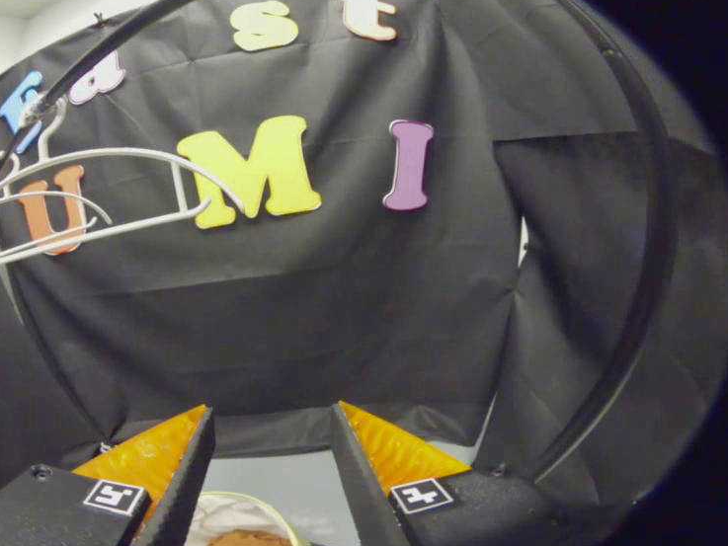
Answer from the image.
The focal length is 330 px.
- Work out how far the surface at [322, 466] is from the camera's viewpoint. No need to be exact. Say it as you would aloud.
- Eighty-two centimetres
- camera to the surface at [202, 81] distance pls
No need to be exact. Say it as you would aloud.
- Fifty-seven centimetres
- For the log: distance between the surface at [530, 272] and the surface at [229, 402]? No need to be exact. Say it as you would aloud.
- One hundred two centimetres
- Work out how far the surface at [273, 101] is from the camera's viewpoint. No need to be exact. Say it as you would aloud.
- Sixty-five centimetres
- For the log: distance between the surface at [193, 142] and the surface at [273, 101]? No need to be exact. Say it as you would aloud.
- Twenty-three centimetres
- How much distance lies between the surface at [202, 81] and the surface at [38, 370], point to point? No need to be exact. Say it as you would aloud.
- Ninety-eight centimetres
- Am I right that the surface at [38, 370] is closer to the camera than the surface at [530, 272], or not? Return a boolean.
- True
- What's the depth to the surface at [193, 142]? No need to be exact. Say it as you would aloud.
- Sixty centimetres
